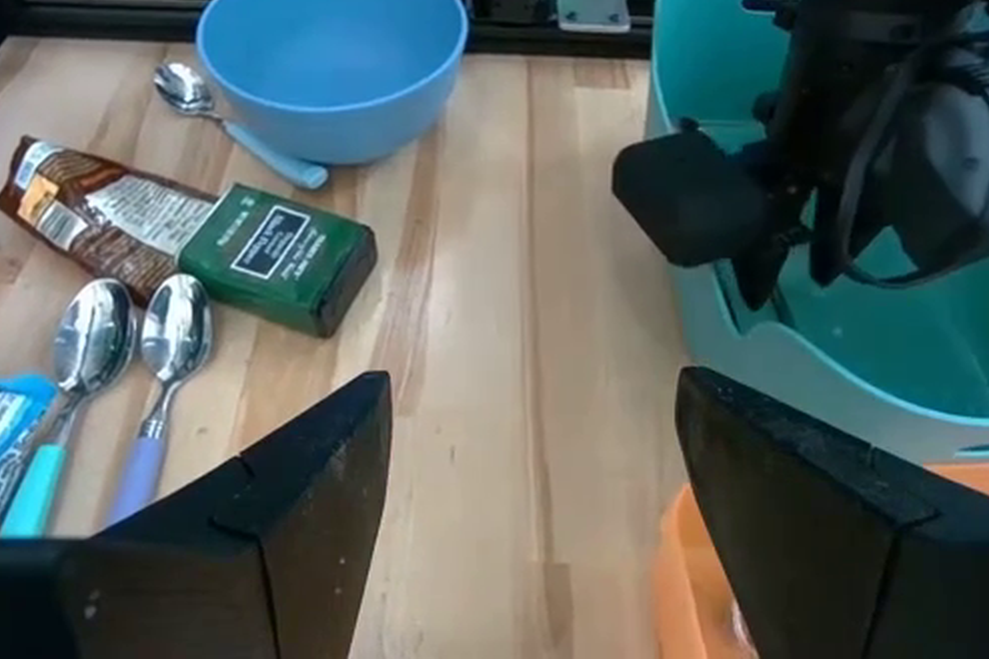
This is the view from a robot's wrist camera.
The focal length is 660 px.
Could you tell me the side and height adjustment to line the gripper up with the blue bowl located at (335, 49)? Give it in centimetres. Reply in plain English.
Approximately 11.0 centimeters left and 5.6 centimeters up.

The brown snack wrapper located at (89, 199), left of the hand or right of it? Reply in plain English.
Looks like left.

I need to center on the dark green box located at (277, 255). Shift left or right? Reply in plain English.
left

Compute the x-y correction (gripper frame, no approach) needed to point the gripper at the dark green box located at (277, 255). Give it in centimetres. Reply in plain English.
Go 11.5 centimeters left and 4.0 centimeters down.

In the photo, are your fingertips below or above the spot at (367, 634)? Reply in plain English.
The fingertips appear above the spot at (367, 634) in the photo.

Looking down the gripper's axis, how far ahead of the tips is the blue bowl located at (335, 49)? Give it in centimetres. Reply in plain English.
The blue bowl located at (335, 49): 35.6 centimeters.

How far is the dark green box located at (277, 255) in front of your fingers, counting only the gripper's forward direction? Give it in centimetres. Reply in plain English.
The dark green box located at (277, 255): 21.4 centimeters.

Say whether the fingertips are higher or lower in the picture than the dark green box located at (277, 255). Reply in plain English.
The fingertips are lower in the picture.

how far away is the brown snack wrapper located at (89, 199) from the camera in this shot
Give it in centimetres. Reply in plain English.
It's 34.8 centimeters away.

